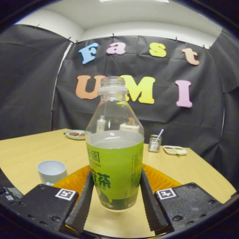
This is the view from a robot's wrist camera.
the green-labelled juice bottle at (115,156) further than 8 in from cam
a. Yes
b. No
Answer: b. No
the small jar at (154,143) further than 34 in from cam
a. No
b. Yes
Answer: a. No
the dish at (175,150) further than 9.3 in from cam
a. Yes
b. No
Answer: a. Yes
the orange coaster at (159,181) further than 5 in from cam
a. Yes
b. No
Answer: b. No
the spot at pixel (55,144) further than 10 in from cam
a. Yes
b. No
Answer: a. Yes
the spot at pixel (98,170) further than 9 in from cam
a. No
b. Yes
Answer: a. No
